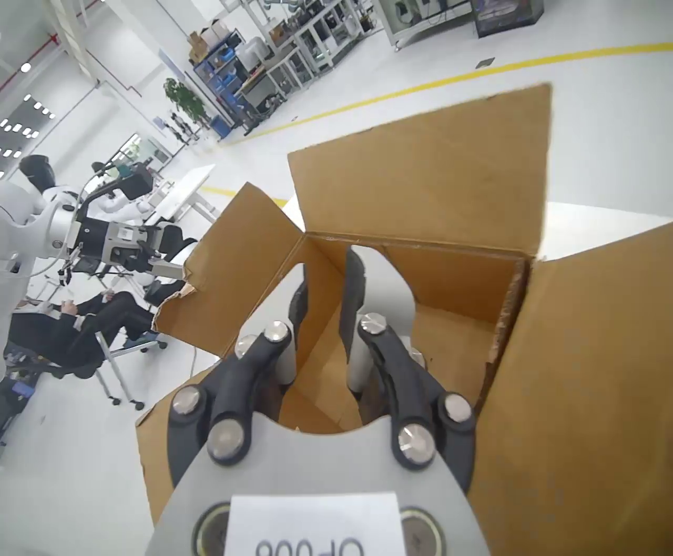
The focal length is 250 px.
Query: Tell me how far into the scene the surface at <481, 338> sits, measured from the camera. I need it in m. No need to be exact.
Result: roughly 0.32 meters
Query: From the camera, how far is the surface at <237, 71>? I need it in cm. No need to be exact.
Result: roughly 479 centimeters
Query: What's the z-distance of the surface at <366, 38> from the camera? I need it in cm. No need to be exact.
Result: roughly 405 centimeters
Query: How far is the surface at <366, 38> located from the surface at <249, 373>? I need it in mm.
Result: roughly 5632 millimeters
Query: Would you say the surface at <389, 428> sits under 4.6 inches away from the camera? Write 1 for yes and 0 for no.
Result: 1
